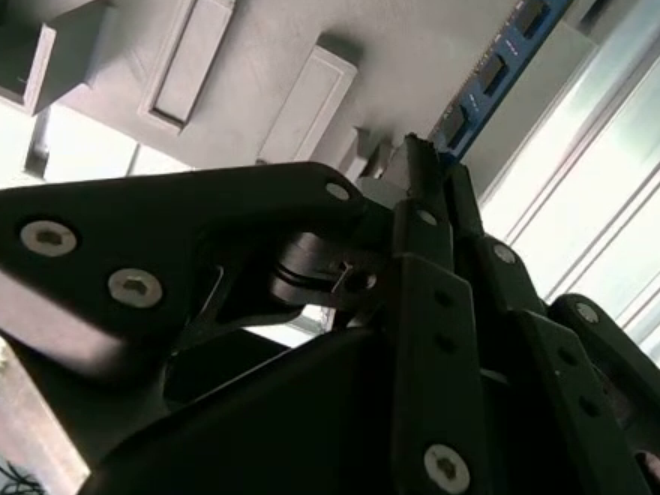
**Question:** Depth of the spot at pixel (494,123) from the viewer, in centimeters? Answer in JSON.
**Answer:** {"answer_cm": 23.0}

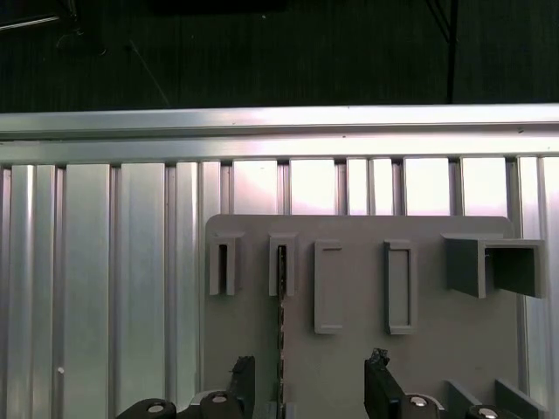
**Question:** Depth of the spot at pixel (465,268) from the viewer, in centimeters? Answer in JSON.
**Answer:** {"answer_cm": 20.6}

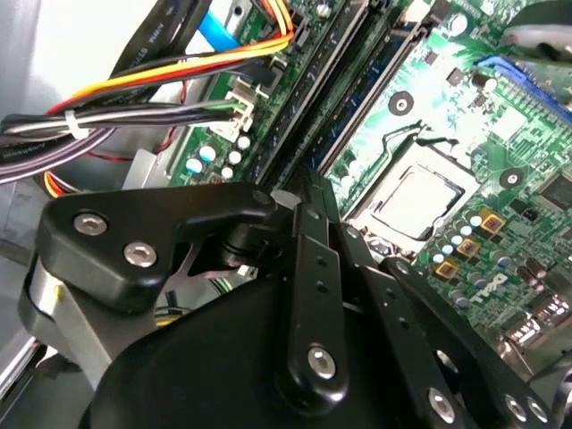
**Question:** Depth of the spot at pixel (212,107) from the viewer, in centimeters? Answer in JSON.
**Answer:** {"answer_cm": 13.4}

